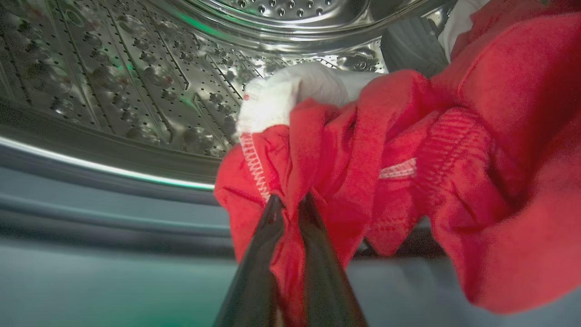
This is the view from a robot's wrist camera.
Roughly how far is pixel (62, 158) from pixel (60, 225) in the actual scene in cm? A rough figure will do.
About 3 centimetres.
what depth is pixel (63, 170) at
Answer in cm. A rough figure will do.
About 10 centimetres.
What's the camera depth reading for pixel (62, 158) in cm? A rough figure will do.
About 11 centimetres.
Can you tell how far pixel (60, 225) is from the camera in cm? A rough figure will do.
About 10 centimetres.
